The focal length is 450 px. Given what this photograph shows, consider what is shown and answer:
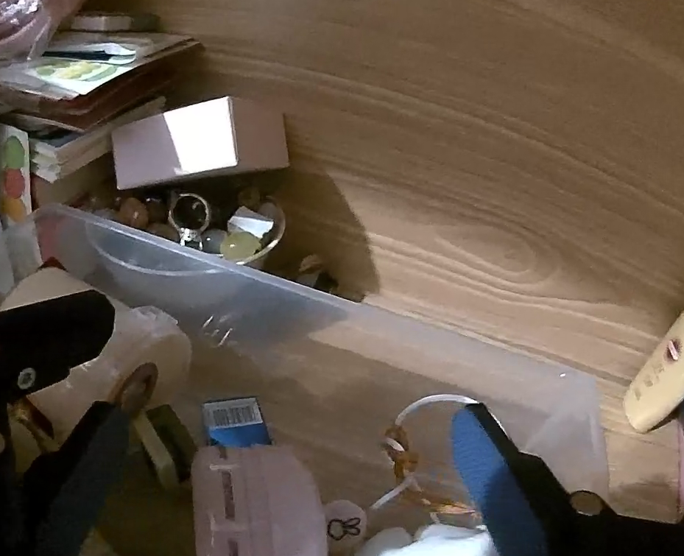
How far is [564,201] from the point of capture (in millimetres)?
241

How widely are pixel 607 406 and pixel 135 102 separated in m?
0.354

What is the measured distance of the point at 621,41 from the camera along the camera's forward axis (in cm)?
18.4

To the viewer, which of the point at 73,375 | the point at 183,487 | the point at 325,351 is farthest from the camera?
the point at 325,351

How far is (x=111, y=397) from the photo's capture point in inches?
5.25

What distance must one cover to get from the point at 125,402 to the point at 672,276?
31.4 cm

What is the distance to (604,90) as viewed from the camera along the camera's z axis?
0.201m

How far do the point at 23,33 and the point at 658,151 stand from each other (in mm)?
345

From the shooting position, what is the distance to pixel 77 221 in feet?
0.609

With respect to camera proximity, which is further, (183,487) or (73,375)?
(183,487)

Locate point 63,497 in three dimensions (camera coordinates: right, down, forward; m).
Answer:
(-0.049, 0.040, 0.064)

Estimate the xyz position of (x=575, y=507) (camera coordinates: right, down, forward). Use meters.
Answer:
(0.049, 0.045, 0.075)

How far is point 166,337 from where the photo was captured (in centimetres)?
15.6

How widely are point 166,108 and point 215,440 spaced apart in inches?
8.27

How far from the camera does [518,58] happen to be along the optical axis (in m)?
0.207

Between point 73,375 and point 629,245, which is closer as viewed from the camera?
point 73,375

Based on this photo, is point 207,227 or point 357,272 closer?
point 207,227

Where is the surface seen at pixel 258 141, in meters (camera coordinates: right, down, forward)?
(-0.041, -0.069, 0.220)

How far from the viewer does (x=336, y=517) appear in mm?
142

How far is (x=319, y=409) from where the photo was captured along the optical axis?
21.5 cm

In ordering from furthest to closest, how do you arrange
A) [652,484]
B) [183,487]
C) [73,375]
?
[652,484]
[183,487]
[73,375]

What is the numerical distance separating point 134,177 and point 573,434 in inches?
9.10

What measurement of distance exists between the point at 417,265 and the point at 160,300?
158 millimetres
